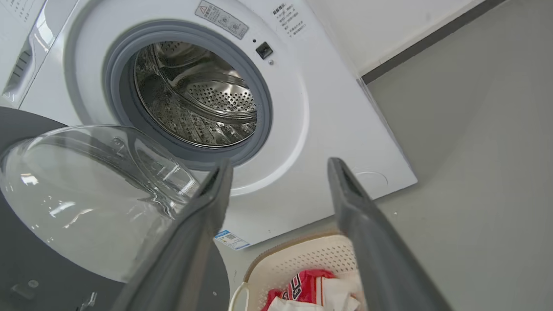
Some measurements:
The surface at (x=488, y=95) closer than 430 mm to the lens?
No.
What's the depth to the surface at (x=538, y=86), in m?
0.551 m.
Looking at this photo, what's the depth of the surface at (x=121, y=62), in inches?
17.3 in.
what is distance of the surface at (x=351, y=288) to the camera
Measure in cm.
50.7 cm.
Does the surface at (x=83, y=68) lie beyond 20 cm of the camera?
Yes.
